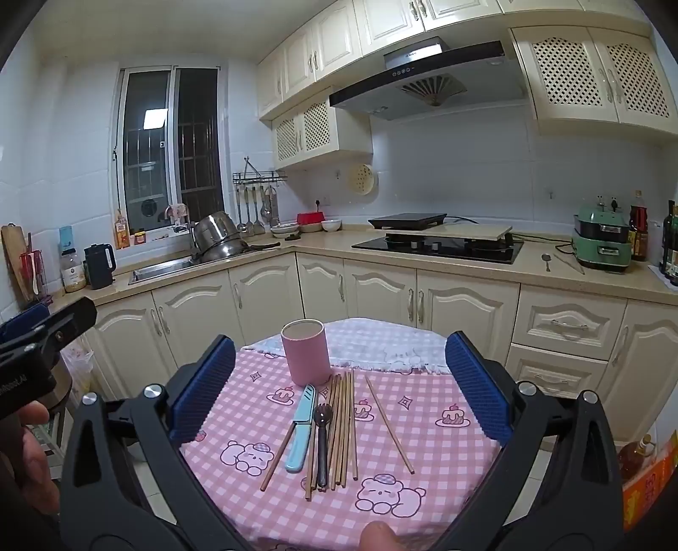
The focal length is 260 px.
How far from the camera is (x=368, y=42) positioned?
0.984 meters

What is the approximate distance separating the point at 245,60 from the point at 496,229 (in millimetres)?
2289

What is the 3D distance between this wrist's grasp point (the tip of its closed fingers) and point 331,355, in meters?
0.470

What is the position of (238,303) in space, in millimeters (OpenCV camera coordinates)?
(-567, 232, 1356)

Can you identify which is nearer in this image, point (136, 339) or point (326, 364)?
point (326, 364)

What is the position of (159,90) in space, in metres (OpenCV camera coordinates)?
(-1.395, -1.311, 1.315)

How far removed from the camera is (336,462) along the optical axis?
0.282 meters

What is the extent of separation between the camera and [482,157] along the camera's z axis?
46.68 inches

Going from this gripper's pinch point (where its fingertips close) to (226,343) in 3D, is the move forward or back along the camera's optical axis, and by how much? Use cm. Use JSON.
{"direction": "back", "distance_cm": 2.7}

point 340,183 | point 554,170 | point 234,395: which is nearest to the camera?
point 234,395

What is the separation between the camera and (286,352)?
463 mm

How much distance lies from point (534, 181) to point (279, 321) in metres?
1.652

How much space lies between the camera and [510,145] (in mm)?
1052

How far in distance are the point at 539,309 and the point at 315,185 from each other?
194.5 centimetres

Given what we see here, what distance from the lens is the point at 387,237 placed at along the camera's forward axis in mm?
1323

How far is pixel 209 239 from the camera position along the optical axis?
145.6 cm

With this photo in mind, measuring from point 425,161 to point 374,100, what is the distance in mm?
490

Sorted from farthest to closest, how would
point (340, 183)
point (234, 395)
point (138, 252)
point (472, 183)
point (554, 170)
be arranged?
point (340, 183) > point (138, 252) > point (472, 183) > point (554, 170) > point (234, 395)

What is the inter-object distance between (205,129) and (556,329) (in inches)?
94.66

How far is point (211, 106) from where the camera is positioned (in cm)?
164.2

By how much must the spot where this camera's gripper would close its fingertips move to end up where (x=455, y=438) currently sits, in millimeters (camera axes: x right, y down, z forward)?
(166, 224, 164)

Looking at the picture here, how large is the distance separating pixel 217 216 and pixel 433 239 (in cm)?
127.9

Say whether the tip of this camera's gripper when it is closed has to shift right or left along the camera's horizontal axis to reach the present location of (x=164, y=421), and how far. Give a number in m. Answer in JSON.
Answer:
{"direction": "left", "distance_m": 0.054}

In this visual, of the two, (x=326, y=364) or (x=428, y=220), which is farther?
(x=428, y=220)

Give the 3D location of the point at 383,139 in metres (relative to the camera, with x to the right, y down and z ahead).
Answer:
(0.281, -0.818, 1.617)

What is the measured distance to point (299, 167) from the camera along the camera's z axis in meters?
2.038

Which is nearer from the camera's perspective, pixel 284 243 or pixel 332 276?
pixel 332 276
